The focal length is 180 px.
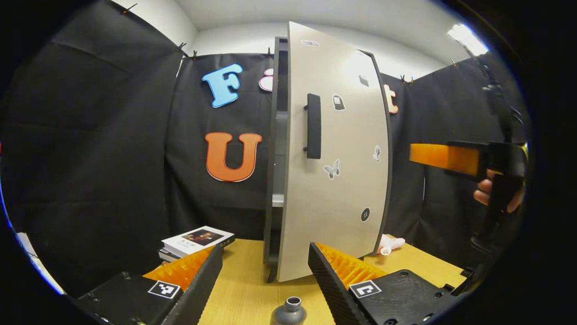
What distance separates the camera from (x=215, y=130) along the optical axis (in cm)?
89.0

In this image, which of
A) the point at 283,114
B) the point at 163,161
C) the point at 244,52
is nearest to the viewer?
the point at 283,114

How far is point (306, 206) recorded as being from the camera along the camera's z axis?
0.329 m

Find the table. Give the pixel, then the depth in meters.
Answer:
(243, 295), 0.376 meters

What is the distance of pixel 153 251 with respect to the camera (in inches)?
24.45

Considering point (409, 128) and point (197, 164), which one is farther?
point (409, 128)

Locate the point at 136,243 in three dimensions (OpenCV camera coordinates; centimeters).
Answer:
(-71.6, 44.0, 53.4)

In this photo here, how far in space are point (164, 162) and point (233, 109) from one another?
0.510m

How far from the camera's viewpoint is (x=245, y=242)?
0.789 meters

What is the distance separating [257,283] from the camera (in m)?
0.457

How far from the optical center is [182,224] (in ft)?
2.668

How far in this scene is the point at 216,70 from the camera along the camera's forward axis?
3.073 feet

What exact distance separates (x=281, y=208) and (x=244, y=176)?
18.54 inches

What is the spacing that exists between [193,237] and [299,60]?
70.7cm

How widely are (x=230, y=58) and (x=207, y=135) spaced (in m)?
0.647

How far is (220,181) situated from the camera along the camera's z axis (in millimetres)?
858

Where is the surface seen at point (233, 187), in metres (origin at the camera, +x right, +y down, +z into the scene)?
(-0.275, 0.143, 0.862)

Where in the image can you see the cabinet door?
(334,150)

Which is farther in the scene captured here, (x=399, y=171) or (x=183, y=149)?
(x=399, y=171)
